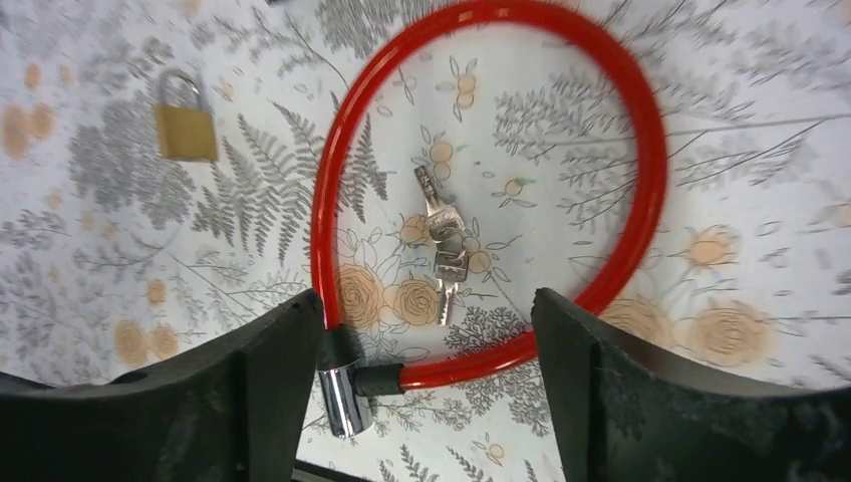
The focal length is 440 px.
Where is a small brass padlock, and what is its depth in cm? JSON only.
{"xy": [185, 125], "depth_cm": 27.0}
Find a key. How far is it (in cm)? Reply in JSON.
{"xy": [445, 221], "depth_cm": 23.1}
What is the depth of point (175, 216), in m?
0.31
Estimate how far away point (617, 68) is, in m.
0.19
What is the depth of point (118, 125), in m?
0.33
